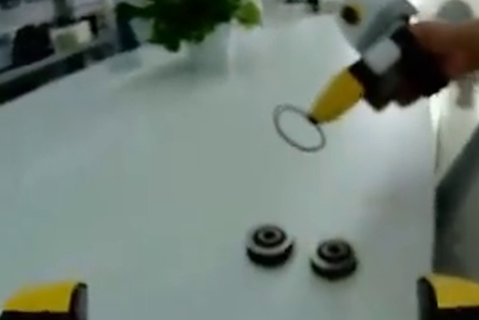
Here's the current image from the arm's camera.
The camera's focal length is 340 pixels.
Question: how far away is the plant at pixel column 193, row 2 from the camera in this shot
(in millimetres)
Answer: 847 millimetres

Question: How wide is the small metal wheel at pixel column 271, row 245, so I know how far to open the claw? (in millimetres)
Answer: 42 millimetres

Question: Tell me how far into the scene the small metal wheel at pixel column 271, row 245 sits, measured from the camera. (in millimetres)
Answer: 297 millimetres

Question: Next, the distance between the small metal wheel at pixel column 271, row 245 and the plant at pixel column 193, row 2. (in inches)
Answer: 28.4 inches

